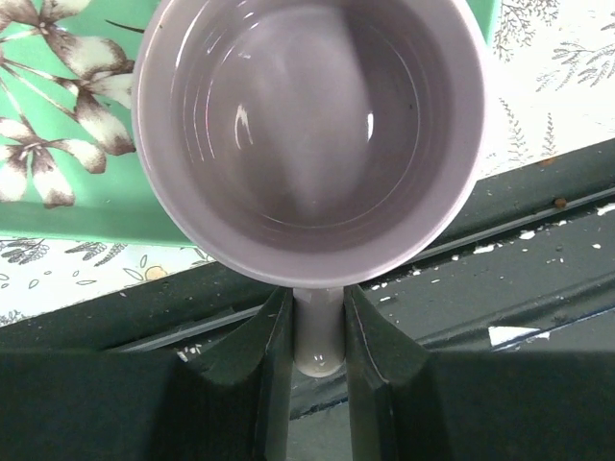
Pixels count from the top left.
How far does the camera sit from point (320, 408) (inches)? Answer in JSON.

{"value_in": 9.0}

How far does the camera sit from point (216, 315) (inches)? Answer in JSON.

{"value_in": 8.8}

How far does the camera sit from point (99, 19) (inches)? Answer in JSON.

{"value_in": 6.8}

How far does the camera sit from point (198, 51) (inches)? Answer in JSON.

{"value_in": 5.2}

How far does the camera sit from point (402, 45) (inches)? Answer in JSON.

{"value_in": 5.2}

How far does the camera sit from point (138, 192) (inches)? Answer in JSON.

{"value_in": 7.5}

